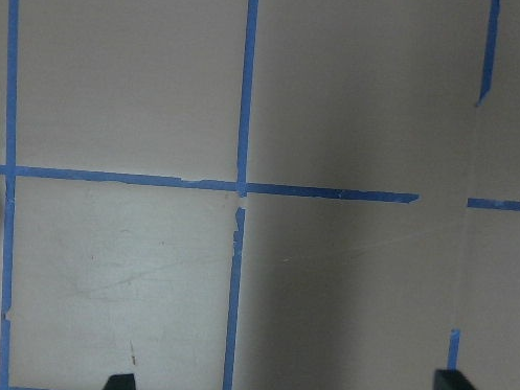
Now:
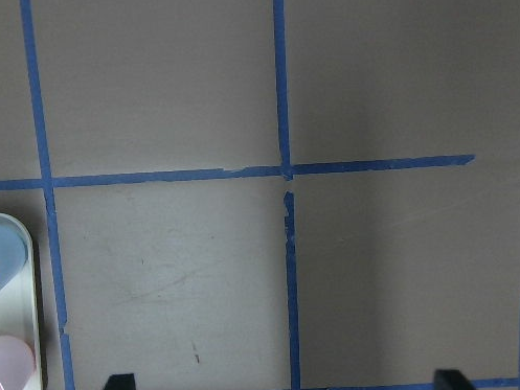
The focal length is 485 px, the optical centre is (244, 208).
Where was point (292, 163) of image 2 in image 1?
[247, 181]
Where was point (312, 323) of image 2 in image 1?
[249, 338]
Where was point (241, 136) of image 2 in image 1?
[202, 149]
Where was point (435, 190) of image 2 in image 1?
[379, 224]
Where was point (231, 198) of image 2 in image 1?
[186, 207]
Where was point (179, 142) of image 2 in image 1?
[142, 148]
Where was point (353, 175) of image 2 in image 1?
[303, 199]
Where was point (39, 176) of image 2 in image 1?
[3, 162]
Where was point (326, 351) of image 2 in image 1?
[260, 367]
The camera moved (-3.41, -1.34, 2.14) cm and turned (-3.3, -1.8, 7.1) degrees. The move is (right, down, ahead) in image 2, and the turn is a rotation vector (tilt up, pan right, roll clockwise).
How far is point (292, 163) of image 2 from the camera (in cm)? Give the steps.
Match in image 1: (247, 181)
Lens distortion: small
With the camera's turn undone = (247, 181) rotated by (3.3, 1.8, -7.1) degrees = (257, 152)
Parallax in x = 257 - 292 = -35 px
Pixels from centre = 257 - 244 = 13 px
Depth = (focal length × move right - pixels from centre × move ahead) / parallax = (485 × (-3.41) - 13 × 2.14) / (-35) = (-1653.85 - 27.82) / (-35) = -1681.67 / (-35) = 48.0 cm
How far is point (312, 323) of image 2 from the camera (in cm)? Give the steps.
Match in image 1: (249, 338)
Lens distortion: small
With the camera's turn undone = (249, 338) rotated by (3.3, 1.8, -7.1) degrees = (278, 306)
Parallax in x = 278 - 312 = -34 px
Pixels from centre = 278 - 244 = 34 px
Depth = (focal length × move right - pixels from centre × move ahead) / parallax = (485 × (-3.41) - 34 × 2.14) / (-34) = (-1653.85 - 72.76) / (-34) = -1726.61 / (-34) = 50.8 cm
